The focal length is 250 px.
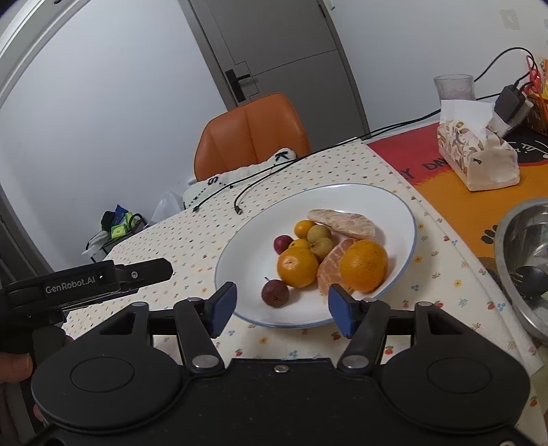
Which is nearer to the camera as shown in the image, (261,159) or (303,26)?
(261,159)

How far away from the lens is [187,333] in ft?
0.23

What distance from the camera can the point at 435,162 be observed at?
0.35 metres

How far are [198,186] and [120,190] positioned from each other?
1300mm

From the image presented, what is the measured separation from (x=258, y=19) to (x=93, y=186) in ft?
5.93

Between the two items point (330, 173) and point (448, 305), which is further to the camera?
point (330, 173)

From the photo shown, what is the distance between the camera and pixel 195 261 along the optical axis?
0.38 meters

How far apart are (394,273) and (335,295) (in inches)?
3.44

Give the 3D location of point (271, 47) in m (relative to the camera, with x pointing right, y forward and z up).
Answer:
(-0.071, 1.363, 1.161)

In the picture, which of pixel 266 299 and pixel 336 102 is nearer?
pixel 266 299

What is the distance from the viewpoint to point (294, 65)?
4.717ft

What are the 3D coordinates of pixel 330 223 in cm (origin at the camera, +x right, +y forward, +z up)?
(5.1, 26.9, 0.4)

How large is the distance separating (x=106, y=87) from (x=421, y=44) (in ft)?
6.44

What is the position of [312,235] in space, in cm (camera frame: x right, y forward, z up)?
(3.2, 27.1, -0.8)

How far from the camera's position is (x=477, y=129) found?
0.24 m

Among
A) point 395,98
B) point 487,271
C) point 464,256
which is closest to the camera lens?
point 487,271

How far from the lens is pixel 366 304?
9.5 centimetres

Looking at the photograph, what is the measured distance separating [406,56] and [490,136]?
2.941ft

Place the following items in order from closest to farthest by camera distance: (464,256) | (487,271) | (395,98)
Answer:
1. (487,271)
2. (464,256)
3. (395,98)

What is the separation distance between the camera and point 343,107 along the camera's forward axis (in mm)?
1604

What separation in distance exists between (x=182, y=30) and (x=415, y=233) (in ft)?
6.05

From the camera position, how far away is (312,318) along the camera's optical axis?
0.650ft

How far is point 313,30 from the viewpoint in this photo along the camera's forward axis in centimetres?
131.3
